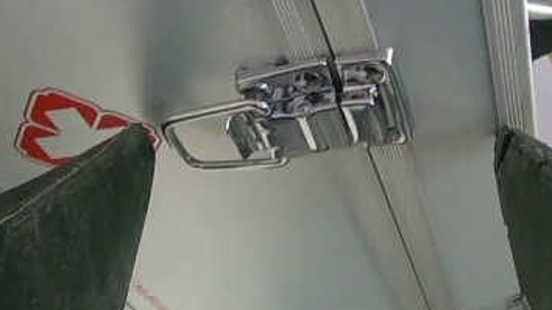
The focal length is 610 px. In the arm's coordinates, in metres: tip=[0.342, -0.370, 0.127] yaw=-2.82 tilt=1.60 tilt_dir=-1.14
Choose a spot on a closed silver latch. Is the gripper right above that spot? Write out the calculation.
Closed silver latch: at (311, 109)
Going straight down, the gripper lands at: (319, 143)
Gap right in the image: about -0.014 m
Gap up in the image: about -0.002 m
Image right, in the arm's axes = (cos(yaw), sin(yaw)) = (cos(-2.82), sin(-2.82)) = (-0.949, -0.316)
Image up, in the arm's axes = (-sin(yaw), cos(yaw)) = (0.316, -0.949)
Move = gap right * image right + gap up * image up = -0.014 * (-0.949, -0.316) + (-0.002) * (0.316, -0.949) = (0.013, 0.006) m
New position = tip + move = (0.342, -0.370) + (0.013, 0.006) = (0.355, -0.364) m
Length of the move = sqrt(0.013^2 + 0.006^2) = 0.014 m
Lined up (within 0.02 m)? 0.014 < 0.02, so yes
